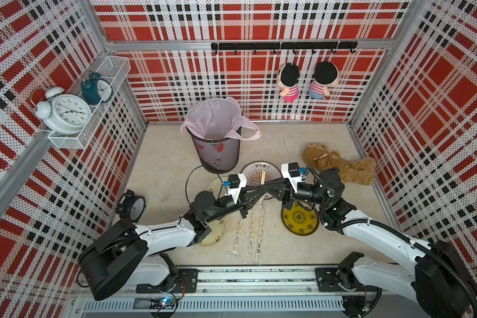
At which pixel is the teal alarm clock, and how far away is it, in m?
(96, 90), 0.725 m
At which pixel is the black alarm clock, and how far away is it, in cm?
(130, 206), 82.5 cm
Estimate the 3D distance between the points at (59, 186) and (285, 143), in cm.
93.7
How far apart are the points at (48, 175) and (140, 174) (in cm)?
40.5
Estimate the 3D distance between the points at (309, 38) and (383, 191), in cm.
76.4
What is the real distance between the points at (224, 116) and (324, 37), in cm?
53.0
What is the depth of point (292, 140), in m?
1.157
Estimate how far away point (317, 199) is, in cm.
64.5
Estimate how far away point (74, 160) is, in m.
0.752
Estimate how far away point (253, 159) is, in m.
1.078
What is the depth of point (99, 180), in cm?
89.3
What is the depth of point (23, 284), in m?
0.577
